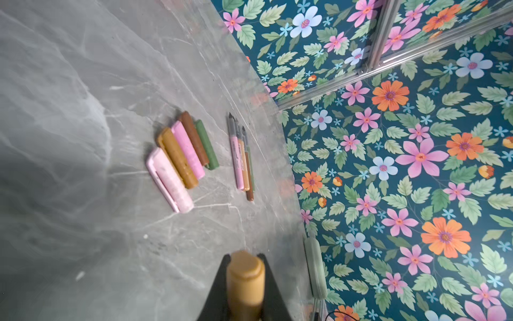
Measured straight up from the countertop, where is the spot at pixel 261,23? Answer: 68 mm.
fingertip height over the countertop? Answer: 80 mm.
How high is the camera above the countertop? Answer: 129 mm.
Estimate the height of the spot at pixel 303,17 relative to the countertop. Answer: 174 mm.
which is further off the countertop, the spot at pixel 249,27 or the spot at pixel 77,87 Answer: The spot at pixel 249,27.
